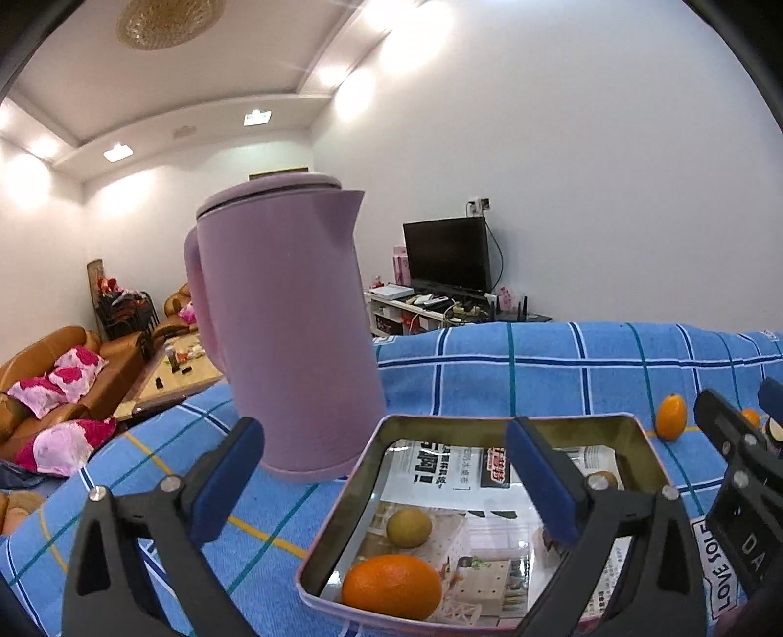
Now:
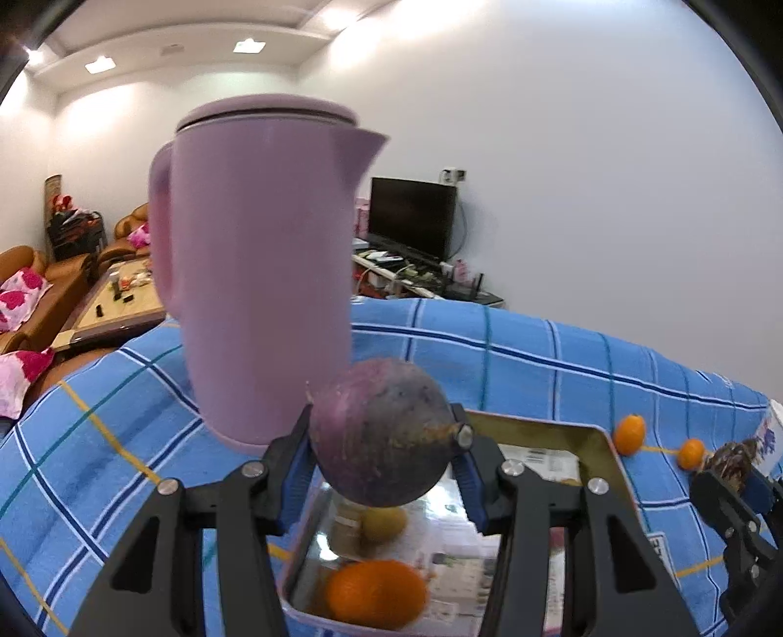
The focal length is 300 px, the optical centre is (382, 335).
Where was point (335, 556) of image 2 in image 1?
hidden
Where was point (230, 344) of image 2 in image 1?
[267, 383]
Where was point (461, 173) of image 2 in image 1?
[485, 201]
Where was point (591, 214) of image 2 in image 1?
[614, 209]
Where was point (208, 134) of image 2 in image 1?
[221, 219]
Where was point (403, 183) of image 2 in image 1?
[433, 224]
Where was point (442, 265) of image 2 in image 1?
[486, 296]
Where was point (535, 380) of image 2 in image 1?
[565, 383]
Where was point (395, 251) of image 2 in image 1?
[440, 292]
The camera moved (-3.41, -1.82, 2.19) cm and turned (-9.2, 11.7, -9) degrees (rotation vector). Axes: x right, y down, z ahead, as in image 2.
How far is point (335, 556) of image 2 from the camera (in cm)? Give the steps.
In image 1: hidden, so can't triangulate
Estimated depth ≈ 13.7 cm
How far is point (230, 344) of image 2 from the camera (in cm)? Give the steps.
In image 1: (267, 383)
Lens distortion: too large to triangulate
Estimated depth ≈ 15.9 cm
